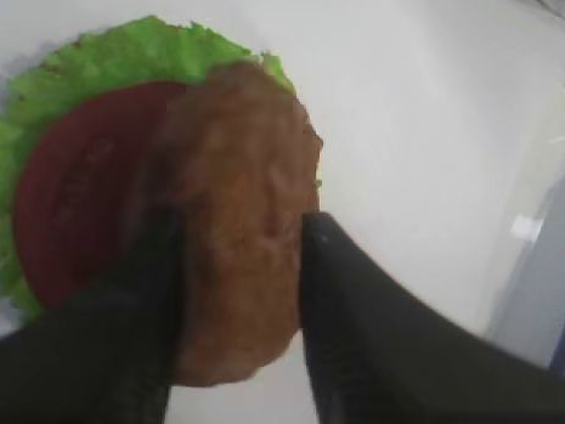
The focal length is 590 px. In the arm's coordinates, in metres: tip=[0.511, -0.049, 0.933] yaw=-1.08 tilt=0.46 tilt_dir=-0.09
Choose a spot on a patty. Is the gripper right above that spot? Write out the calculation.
Patty: at (238, 167)
Spot straight below the gripper: (245, 297)
Offset right in the image ~ -0.001 m
Offset up in the image ~ 0.026 m
Image right, in the arm's axes = (cos(yaw), sin(yaw)) = (cos(-1.08), sin(-1.08)) = (0.471, -0.882)
Image up, in the arm's axes = (-sin(yaw), cos(yaw)) = (0.882, 0.471)
Move = offset right * image right + offset up * image up = -0.001 * (0.471, -0.882) + 0.026 * (0.882, 0.471) = (0.022, 0.013) m
Goal = tip + move = (0.511, -0.049) + (0.022, 0.013) = (0.533, -0.036) m
Distance to move = sqrt(0.022**2 + 0.013**2) = 0.026 m
Lined up (within 0.02 m)? 0.026 >= 0.02, so no
